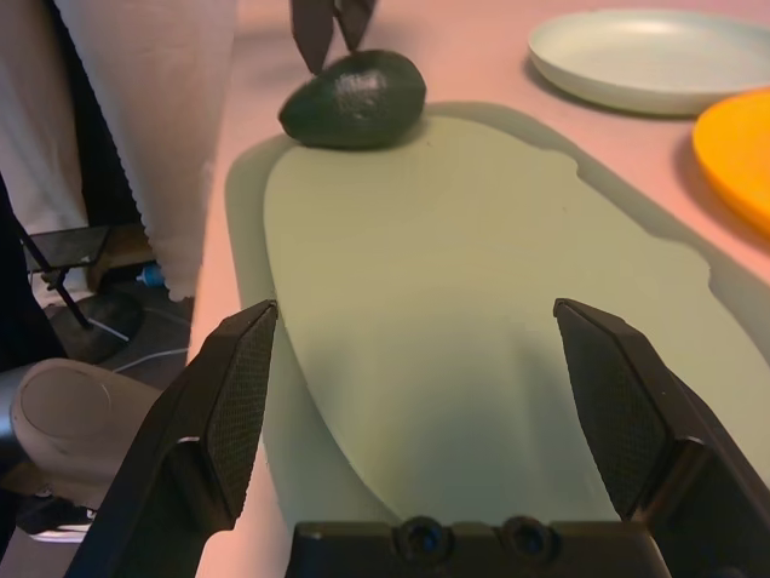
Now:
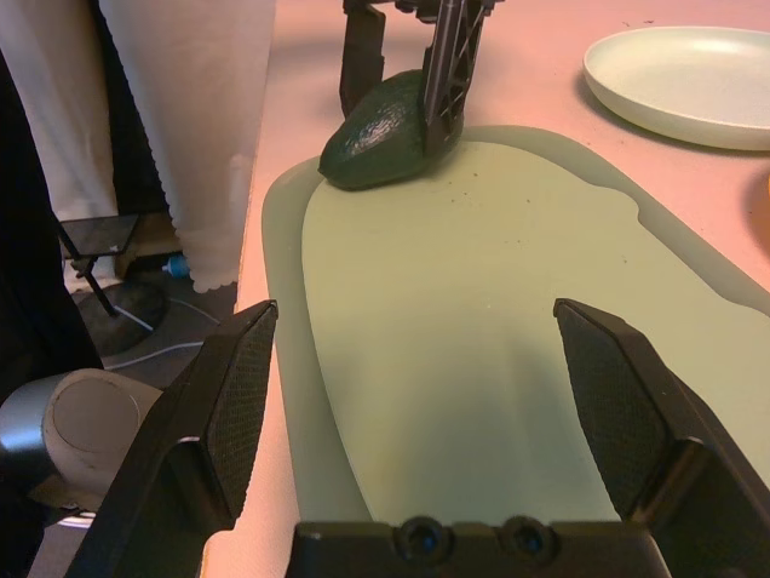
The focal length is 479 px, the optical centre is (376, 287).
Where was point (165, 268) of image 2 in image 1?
[139, 278]
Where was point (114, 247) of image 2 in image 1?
[85, 258]
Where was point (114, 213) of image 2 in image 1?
[84, 225]
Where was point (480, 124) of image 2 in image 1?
[437, 100]
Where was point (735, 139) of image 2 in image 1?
[666, 104]
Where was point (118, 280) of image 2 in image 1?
[91, 292]
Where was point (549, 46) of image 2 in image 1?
[498, 33]
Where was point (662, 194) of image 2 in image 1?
[601, 154]
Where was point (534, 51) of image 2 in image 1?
[484, 38]
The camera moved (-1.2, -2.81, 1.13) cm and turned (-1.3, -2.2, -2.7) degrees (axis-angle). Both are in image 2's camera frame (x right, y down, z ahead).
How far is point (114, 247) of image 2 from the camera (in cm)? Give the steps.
In image 1: (85, 258)
Lens distortion: small
With the camera's turn undone = (85, 258) rotated by (1.3, 2.2, 2.7) degrees = (111, 235)
Shift in y = 235 - 247 = -12 px
Pixels from centre = 235 - 287 = -52 px
Depth = (focal length × move down - pixels from centre × move ahead) / shift = (479 × (-2.81) - (-52) × 1.13) / (-12) = (-1345.99 - (-58.76)) / (-12) = -1287.23 / (-12) = 107.3 cm
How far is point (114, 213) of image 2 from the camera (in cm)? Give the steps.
In image 1: (84, 225)
Lens distortion: small
With the camera's turn undone = (84, 225) rotated by (1.3, 2.2, 2.7) degrees = (111, 202)
Shift in y = 202 - 213 = -11 px
Pixels from centre = 202 - 287 = -85 px
Depth = (focal length × move down - pixels from centre × move ahead) / shift = (479 × (-2.81) - (-85) × 1.13) / (-11) = (-1345.99 - (-96.05)) / (-11) = -1249.94 / (-11) = 113.6 cm
